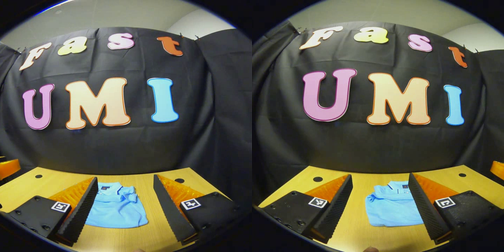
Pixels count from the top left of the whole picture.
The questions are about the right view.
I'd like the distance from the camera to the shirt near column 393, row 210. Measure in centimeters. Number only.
27.1
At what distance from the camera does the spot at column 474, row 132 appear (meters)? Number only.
0.565
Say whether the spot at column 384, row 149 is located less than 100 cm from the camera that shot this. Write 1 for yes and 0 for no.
1
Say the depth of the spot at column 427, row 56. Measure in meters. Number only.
0.550
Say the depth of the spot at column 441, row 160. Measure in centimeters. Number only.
58.4
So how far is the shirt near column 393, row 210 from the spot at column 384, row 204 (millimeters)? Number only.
46
